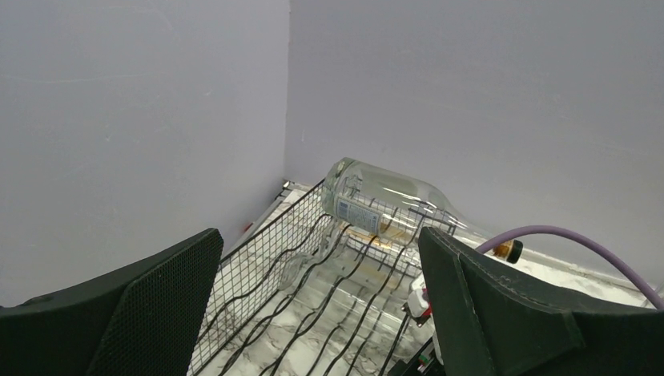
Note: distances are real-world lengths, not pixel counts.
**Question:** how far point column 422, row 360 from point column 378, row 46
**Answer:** 49.2 centimetres

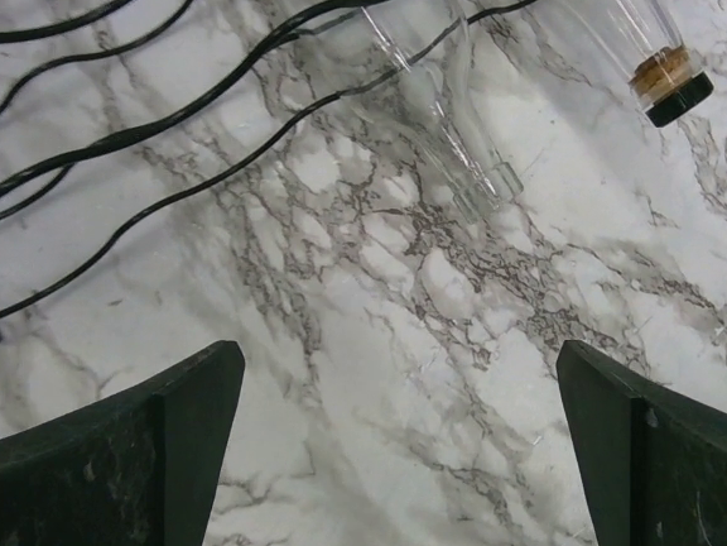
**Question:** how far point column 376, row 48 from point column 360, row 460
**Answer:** 21.4 centimetres

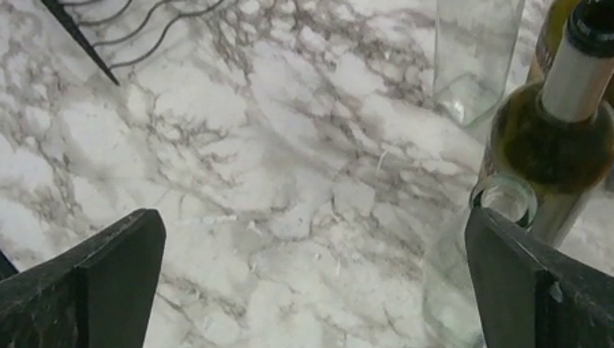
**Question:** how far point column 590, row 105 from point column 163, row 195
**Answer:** 41.0 centimetres

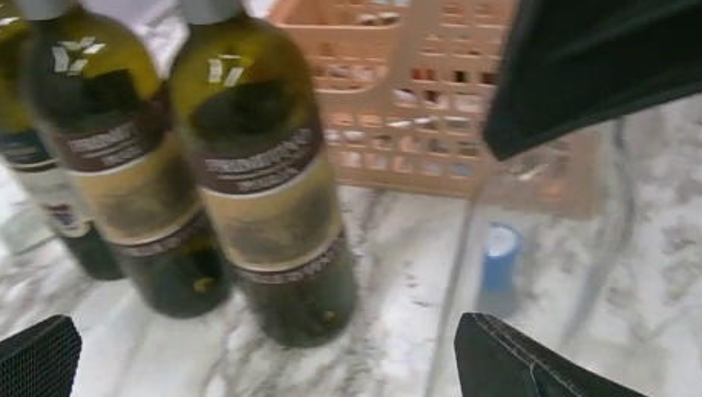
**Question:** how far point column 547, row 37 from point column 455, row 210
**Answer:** 30.8 centimetres

